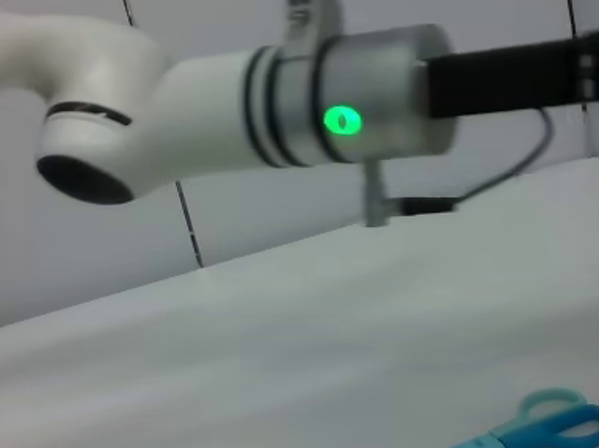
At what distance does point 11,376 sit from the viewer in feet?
2.320

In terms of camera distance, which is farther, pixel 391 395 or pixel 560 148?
pixel 560 148

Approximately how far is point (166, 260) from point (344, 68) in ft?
1.587

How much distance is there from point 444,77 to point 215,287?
1.428 ft

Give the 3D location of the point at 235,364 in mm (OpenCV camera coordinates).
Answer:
(-42, 93, 626)

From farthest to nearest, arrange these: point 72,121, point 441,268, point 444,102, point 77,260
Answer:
point 77,260 > point 441,268 > point 72,121 > point 444,102

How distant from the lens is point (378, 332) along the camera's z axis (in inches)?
24.52

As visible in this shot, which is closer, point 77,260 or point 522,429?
point 522,429

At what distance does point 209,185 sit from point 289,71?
44.0 cm

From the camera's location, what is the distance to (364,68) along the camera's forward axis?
0.417 m

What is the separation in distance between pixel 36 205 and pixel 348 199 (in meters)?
0.279

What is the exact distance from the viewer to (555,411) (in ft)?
1.479

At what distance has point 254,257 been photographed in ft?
2.816

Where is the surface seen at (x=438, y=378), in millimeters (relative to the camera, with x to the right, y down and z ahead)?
(79, 88, 534)

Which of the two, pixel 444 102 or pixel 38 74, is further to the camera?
pixel 38 74

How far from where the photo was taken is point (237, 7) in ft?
2.740

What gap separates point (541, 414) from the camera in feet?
1.511

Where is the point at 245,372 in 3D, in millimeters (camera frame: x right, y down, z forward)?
(-35, 95, 611)

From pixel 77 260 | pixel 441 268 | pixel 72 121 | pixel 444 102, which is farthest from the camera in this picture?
pixel 77 260

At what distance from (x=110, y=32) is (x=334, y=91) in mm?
134

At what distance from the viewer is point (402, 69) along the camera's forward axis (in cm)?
40.8

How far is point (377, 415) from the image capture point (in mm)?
509

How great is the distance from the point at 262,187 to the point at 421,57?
47.9 cm
